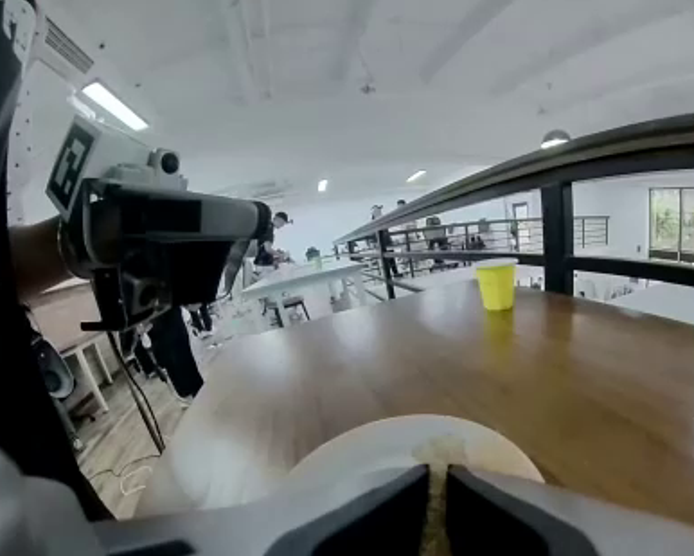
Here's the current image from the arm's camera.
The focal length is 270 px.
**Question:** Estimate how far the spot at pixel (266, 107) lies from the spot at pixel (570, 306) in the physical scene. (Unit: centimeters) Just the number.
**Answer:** 510.7

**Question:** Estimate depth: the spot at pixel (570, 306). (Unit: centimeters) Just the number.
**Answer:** 32.8

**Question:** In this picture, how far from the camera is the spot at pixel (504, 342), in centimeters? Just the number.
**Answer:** 27.4

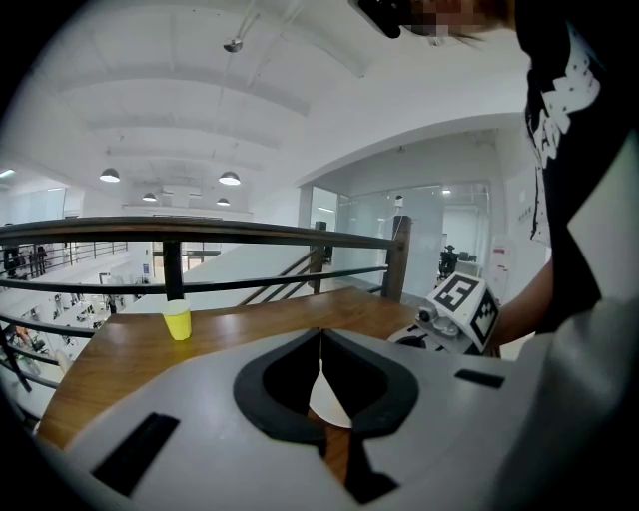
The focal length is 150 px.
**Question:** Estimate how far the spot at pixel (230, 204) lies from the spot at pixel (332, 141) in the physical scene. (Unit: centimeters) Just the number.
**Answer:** 540.6

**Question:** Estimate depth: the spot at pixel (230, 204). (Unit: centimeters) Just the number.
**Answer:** 568.9

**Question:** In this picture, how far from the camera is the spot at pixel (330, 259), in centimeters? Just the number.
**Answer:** 445.9

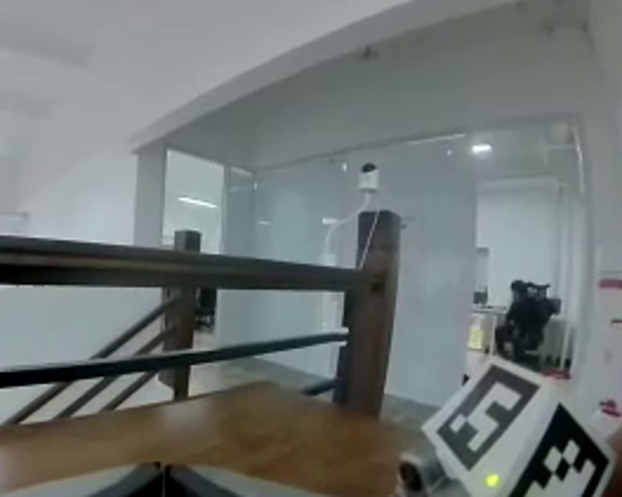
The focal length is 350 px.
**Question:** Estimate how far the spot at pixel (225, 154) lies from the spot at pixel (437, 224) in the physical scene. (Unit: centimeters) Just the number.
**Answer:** 248.1

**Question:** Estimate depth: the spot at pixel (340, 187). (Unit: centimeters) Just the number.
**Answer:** 394.2

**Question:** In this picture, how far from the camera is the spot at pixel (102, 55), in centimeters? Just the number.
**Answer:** 322.8

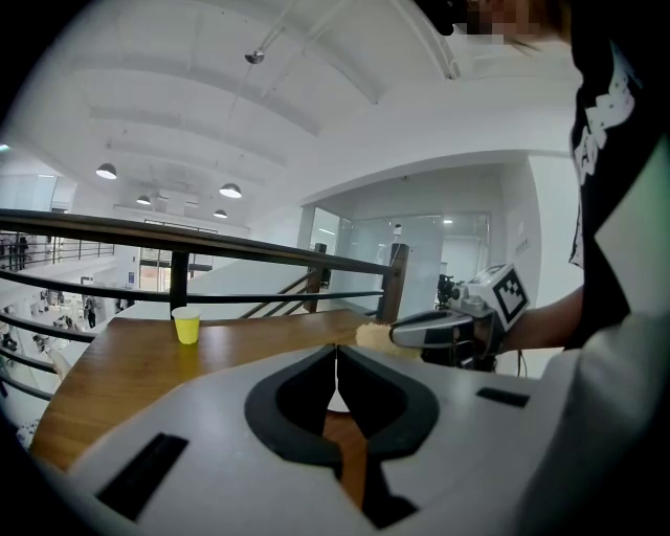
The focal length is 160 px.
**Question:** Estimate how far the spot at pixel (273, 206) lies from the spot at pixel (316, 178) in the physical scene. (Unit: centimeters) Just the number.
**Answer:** 194.2

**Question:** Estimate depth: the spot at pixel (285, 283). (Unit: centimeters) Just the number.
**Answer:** 230.7

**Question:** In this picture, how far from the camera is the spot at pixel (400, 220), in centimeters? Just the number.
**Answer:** 351.0

